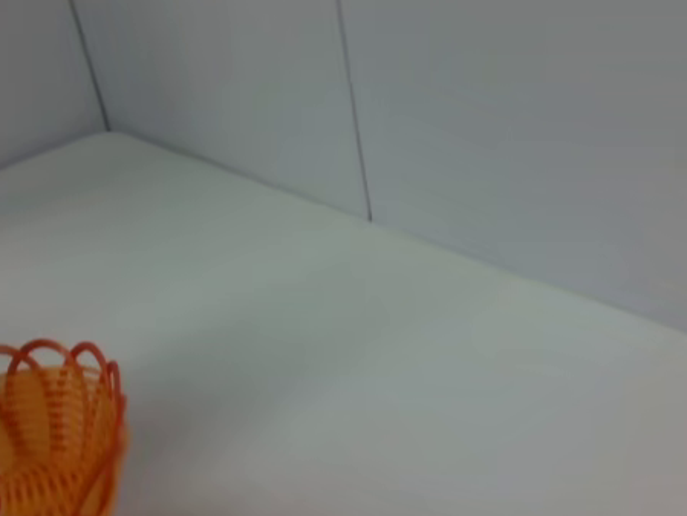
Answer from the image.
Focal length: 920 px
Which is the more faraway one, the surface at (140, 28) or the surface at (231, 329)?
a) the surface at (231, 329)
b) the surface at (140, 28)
b)
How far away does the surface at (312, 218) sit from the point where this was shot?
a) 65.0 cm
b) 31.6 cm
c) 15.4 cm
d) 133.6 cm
a)
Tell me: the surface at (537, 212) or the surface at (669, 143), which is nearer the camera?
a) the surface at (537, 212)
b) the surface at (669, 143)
b)
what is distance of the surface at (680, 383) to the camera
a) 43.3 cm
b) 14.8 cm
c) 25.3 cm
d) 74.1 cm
a)
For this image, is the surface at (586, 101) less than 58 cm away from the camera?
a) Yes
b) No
a)
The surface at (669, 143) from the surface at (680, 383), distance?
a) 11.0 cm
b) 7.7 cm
a)
